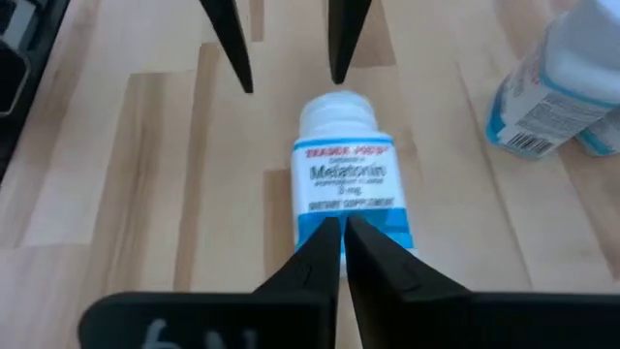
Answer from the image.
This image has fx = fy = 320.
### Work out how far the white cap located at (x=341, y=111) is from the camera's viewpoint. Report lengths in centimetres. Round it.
15

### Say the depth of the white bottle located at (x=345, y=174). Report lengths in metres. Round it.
0.14

